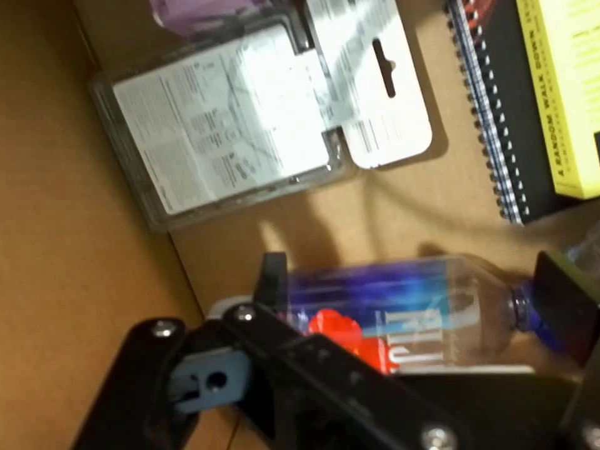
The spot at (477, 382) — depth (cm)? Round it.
9

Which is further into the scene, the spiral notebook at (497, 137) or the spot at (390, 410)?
spiral notebook at (497, 137)

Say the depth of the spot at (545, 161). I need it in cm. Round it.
26

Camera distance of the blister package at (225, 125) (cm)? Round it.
27

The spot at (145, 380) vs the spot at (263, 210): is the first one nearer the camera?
yes

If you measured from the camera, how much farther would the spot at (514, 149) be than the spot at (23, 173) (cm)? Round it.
6

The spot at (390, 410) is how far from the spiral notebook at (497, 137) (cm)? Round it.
23

